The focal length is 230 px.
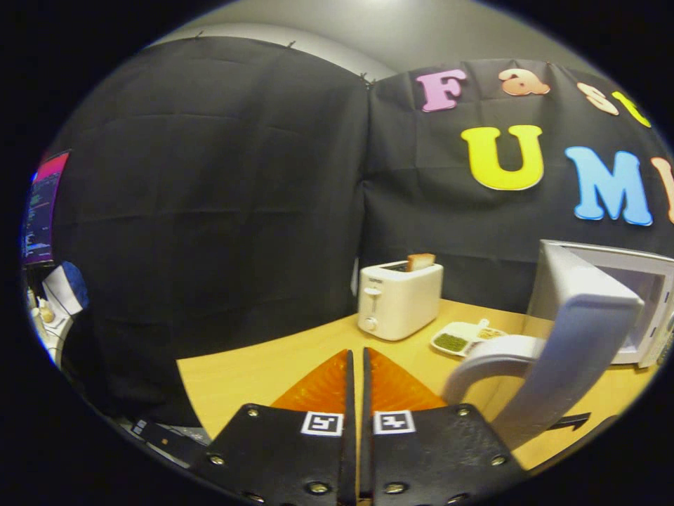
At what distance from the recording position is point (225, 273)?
0.666m

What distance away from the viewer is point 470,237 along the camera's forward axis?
2.283 ft

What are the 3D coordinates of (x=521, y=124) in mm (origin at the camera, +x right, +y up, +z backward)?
(655, 565, -503)

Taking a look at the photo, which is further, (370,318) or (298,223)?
(298,223)

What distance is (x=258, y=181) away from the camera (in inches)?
27.77

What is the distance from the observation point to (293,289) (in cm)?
81.2

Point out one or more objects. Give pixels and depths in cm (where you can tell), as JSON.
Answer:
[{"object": "lit screen", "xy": [43, 207]}, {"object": "white toaster", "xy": [399, 299], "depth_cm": 40.7}, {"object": "wooden table", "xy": [240, 372], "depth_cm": 32.2}, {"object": "white microwave", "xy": [654, 308]}]

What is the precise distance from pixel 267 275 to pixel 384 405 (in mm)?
722

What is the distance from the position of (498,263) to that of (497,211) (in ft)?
0.675

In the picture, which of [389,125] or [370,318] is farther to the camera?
[389,125]

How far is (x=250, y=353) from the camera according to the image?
0.392m

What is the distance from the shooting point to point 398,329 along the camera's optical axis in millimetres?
416

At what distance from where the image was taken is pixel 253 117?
0.646 meters

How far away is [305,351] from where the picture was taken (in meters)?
0.410

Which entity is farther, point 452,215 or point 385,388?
point 452,215

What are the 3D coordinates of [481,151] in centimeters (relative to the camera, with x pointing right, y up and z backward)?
(51.5, 44.1, -64.6)

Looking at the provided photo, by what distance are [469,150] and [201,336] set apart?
3.930 ft

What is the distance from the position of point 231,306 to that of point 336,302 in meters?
0.430
